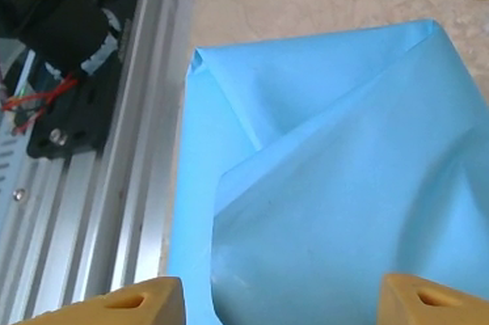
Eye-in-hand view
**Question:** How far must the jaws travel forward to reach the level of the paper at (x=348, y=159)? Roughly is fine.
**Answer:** around 2 centimeters

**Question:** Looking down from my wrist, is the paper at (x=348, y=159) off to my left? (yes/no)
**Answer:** no

